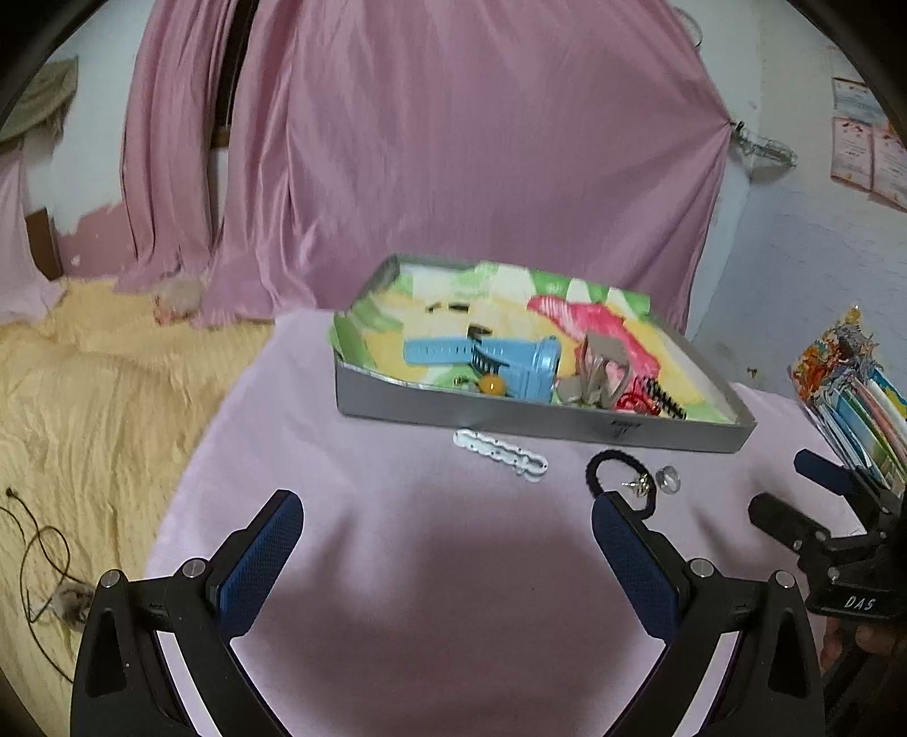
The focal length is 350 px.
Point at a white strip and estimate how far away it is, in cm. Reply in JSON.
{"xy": [501, 453], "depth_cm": 20.0}
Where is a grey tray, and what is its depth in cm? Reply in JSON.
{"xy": [510, 416], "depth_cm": 19.9}
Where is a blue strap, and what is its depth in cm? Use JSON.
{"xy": [439, 350], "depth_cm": 25.3}
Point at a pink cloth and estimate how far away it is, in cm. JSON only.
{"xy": [396, 566], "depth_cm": 13.8}
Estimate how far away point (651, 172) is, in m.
0.779
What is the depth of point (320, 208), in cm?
76.7
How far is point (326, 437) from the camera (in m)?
0.191
